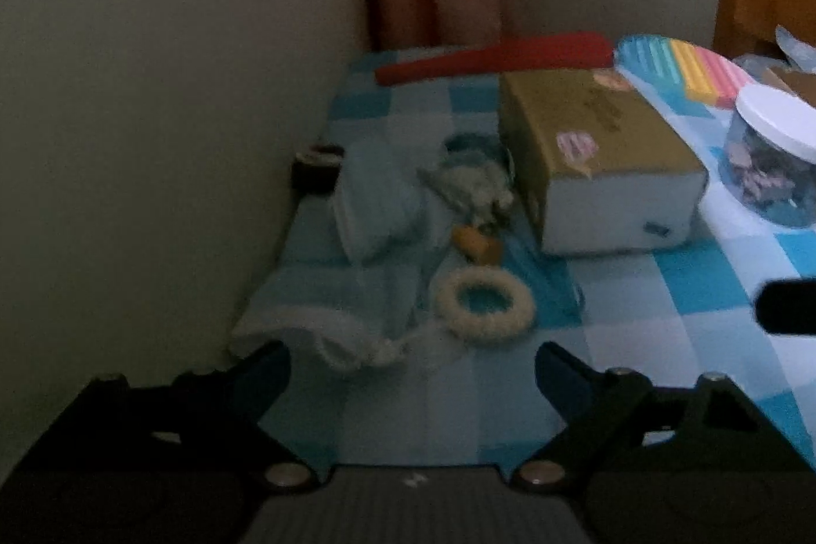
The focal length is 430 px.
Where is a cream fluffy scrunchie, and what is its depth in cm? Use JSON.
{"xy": [476, 327], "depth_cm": 19.0}
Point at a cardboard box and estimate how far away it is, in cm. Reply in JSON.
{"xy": [608, 177], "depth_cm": 18.9}
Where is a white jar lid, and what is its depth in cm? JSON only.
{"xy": [772, 112], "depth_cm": 21.2}
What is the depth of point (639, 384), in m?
0.086
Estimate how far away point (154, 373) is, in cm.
12.9
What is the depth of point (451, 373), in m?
0.184
